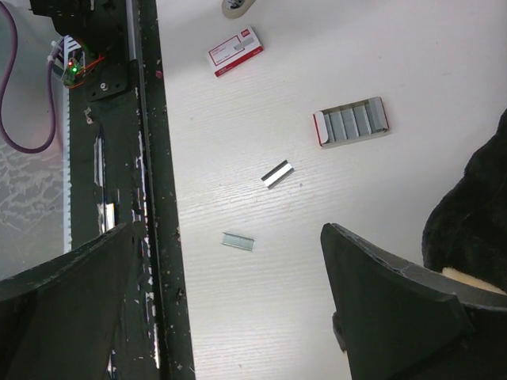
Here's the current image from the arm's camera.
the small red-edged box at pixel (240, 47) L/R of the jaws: Right.
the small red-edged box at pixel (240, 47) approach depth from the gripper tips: 33.1 cm.
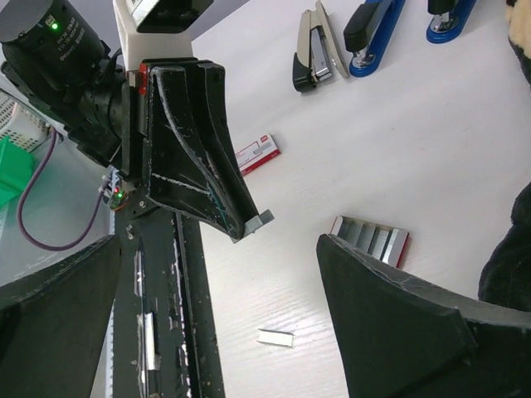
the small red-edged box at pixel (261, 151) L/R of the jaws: Right.
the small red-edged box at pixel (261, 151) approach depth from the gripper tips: 27.1 cm.
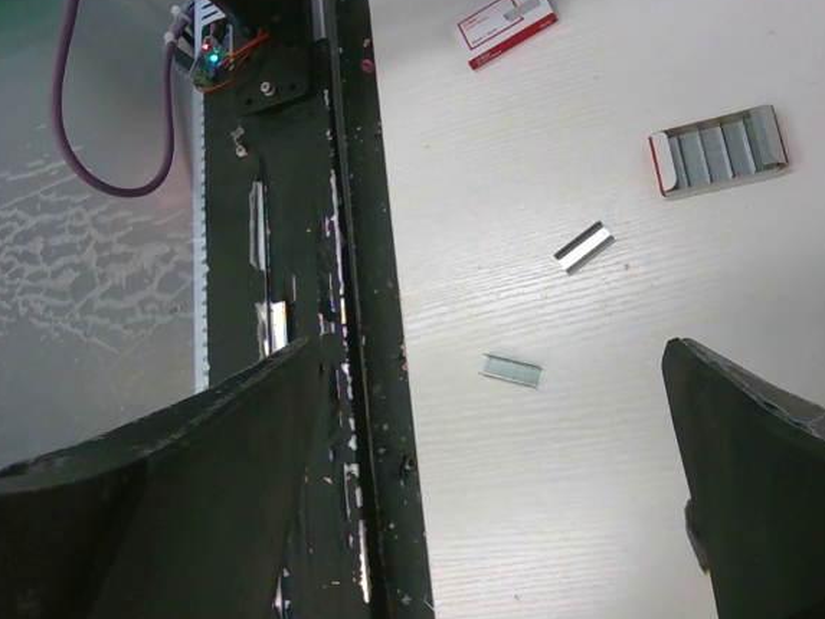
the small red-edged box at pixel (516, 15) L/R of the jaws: Right.
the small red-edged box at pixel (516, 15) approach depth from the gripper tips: 33.1 cm.
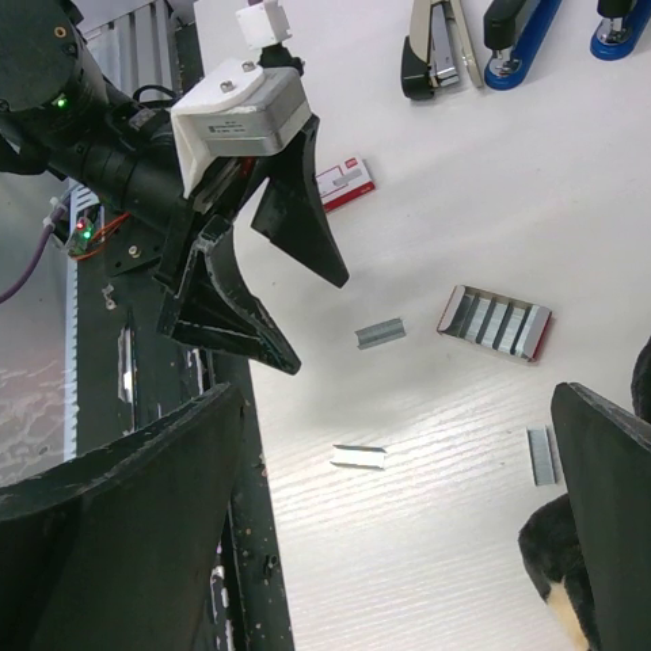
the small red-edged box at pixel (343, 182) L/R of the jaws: Left.
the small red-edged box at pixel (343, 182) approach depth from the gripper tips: 33.2 cm.
